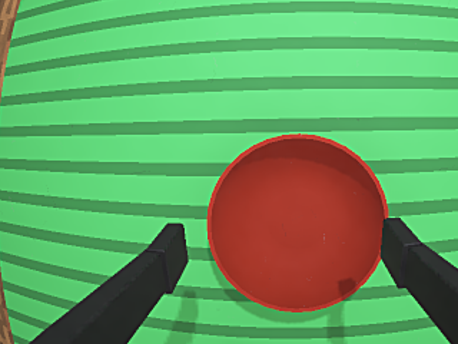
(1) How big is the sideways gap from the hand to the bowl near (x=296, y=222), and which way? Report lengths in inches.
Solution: Right: 0.4 in
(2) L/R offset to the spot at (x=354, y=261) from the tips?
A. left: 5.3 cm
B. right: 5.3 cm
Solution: B. right: 5.3 cm
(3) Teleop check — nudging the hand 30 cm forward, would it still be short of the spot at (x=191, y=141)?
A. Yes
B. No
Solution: B. No
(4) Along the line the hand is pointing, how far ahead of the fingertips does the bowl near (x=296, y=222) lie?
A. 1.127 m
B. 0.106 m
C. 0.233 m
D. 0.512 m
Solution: B. 0.106 m
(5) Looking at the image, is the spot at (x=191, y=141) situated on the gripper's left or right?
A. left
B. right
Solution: A. left
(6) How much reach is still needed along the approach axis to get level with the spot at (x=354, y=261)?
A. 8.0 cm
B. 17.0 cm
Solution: A. 8.0 cm
